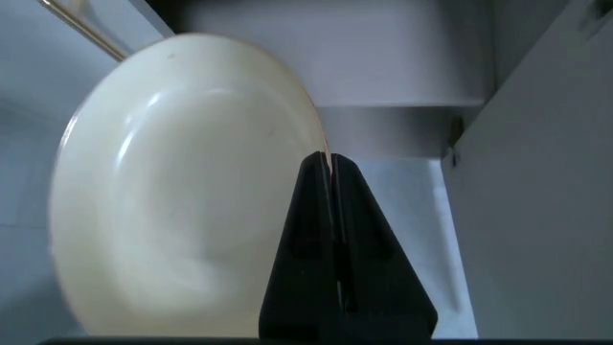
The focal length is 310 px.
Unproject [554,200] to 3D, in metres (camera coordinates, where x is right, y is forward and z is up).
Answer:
(0.245, 0.305, -0.028)

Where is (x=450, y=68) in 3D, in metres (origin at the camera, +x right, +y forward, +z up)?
(0.207, 0.443, 0.147)

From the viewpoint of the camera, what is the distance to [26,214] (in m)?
0.618

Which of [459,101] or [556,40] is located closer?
[556,40]

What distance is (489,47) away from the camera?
42.6cm

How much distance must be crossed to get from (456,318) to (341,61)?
62.4 cm

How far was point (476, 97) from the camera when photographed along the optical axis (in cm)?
43.5

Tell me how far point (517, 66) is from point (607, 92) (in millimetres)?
142

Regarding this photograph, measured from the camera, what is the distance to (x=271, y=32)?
496mm

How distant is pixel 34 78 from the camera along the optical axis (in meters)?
0.442

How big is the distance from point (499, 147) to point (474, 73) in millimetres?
109

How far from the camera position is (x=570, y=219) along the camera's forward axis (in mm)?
284

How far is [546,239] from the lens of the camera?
1.064 ft

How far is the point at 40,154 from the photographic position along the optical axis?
63.1 cm

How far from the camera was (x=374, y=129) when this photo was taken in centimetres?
75.2

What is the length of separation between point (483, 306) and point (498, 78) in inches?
14.47

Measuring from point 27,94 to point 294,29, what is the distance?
44.0cm

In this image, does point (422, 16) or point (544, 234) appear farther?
point (422, 16)

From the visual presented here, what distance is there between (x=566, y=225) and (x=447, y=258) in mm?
476

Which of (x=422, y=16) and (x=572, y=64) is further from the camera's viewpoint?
(x=422, y=16)

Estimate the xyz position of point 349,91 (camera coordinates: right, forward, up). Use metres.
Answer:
(0.066, 0.474, 0.122)
